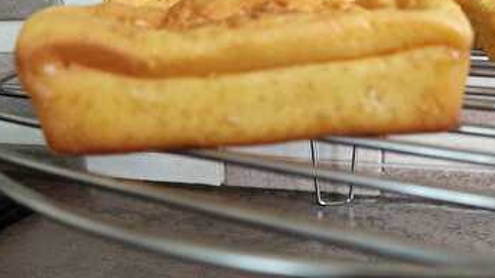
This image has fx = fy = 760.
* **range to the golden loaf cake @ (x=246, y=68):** 18.1 cm.
